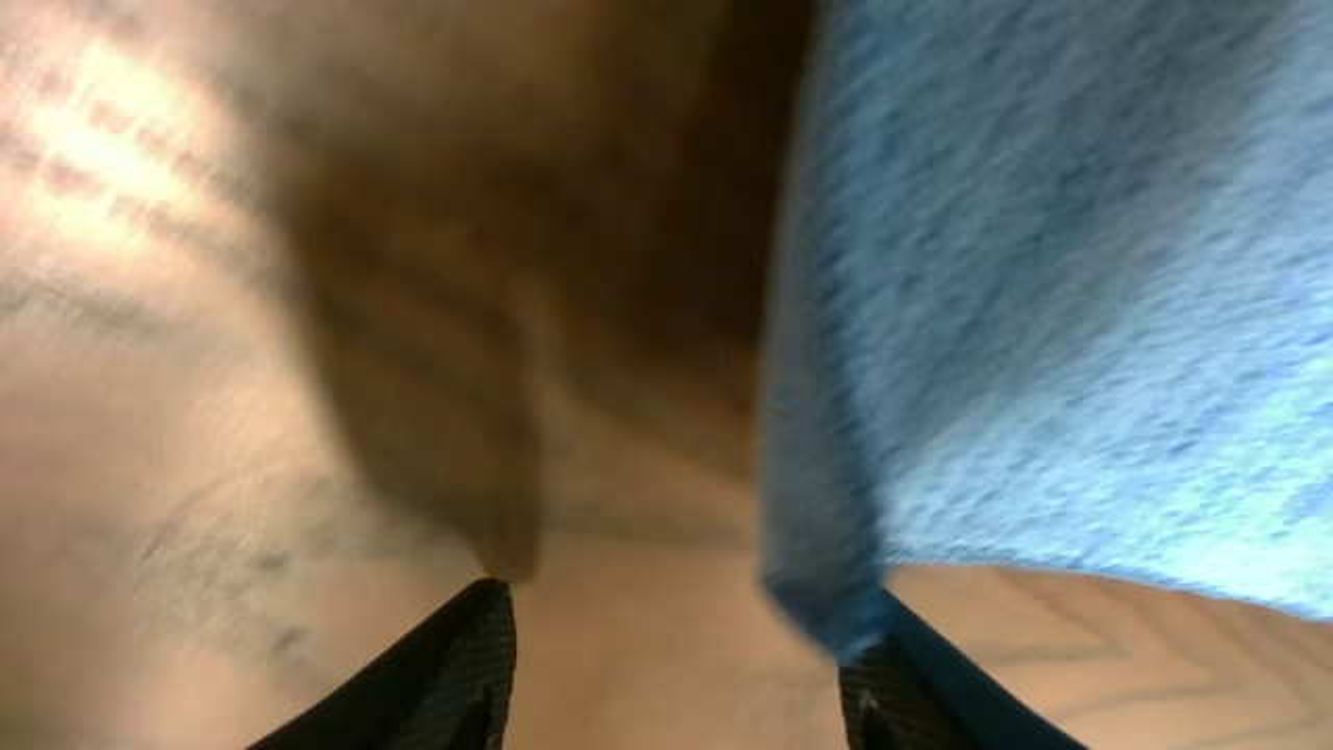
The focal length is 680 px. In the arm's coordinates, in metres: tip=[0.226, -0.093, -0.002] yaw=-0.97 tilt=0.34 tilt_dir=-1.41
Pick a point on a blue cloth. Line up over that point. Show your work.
Blue cloth: pixel (1048, 407)
Spot straight below the gripper: (638, 545)
Offset right in the picture: about 0.068 m
Offset up in the picture: about 0.016 m
Picture right, in the arm's axes = (cos(yaw), sin(yaw)) = (cos(-0.97), sin(-0.97)) = (0.565, -0.825)
Picture up, in the arm's axes = (-sin(yaw), cos(yaw)) = (0.825, 0.565)
Move = offset right * picture right + offset up * picture up = 0.068 * (0.565, -0.825) + 0.016 * (0.825, 0.565) = (0.052, -0.047) m
New position = tip + move = (0.226, -0.093) + (0.052, -0.047) = (0.278, -0.140) m
Length of the move = sqrt(0.052^2 + (-0.047)^2) = 0.070 m
Lined up before moving (within 0.02 m)? 0.070 >= 0.02, so no
